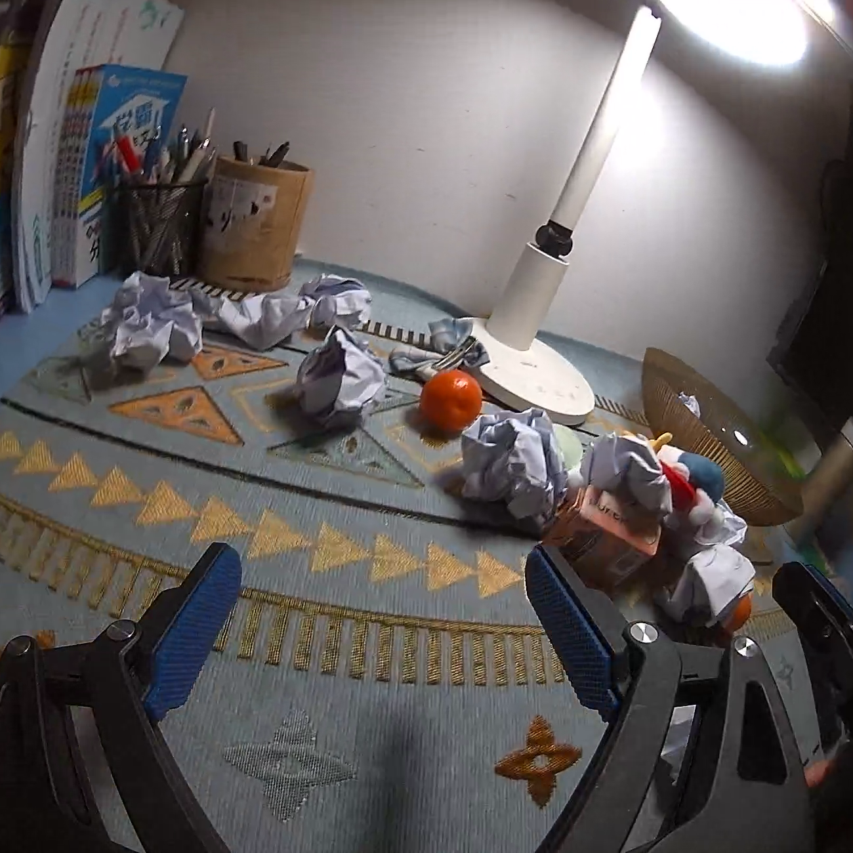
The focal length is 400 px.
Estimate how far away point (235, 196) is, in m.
0.281
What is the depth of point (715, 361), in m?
0.439
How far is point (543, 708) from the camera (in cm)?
13.6
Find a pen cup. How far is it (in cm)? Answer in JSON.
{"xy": [258, 205], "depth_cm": 28.8}
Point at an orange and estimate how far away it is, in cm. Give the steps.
Position in the image: (451, 398)
Endpoints: (429, 423), (473, 378)
Apparent size = √((473 − 429)² + (423 − 378)²) = 63 px
Physical size ≈ 4.0 cm
Depth = focal length × physical size / apparent size = 400 × 4.0 / 63 = 25.4 cm
